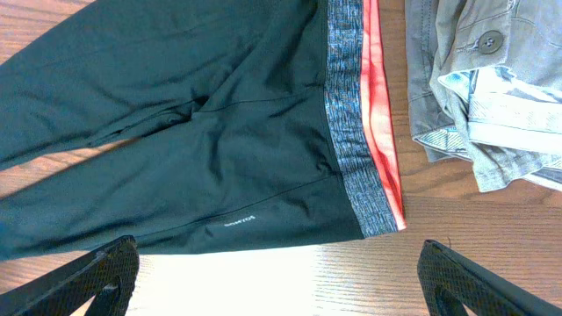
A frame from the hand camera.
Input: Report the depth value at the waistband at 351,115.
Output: Close to 31.6 cm.
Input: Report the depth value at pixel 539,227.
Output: Close to 30.0 cm.
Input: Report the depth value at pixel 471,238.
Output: Close to 31.3 cm.
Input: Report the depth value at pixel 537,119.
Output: Close to 22.5 cm.
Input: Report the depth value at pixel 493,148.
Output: Close to 25.1 cm.
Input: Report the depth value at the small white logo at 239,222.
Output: Close to 35.4 cm.
